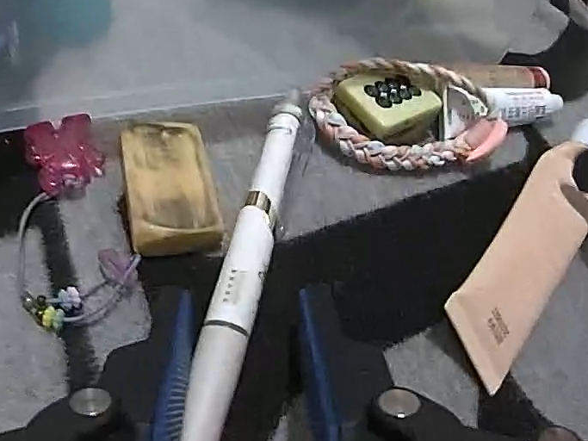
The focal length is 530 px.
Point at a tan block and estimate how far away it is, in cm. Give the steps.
Position in the image: (172, 198)
Edge pixels: (122, 199), (213, 178)
Span in the image = √((213 - 122)² + (199 - 178)²) = 93 px
True span ≈ 2.6 cm
Distance from the camera = focal length · true span / span in the image = 530 · 2.6 / 93 = 14.8 cm
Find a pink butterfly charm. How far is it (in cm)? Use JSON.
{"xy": [64, 151], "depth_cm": 14.8}
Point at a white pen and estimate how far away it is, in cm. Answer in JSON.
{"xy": [239, 294], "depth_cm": 12.4}
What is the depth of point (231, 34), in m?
0.155
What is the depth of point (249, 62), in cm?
16.8
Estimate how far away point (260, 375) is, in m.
0.122
